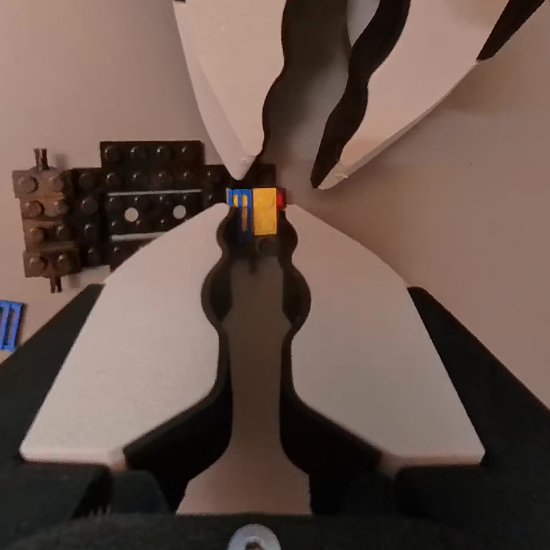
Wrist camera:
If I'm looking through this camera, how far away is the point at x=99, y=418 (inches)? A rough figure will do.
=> Roughly 3 inches.
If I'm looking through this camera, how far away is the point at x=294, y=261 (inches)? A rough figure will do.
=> Roughly 4 inches.
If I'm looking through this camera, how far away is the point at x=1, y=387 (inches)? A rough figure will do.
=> Roughly 3 inches.
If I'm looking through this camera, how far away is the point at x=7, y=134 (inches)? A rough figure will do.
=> Roughly 5 inches.
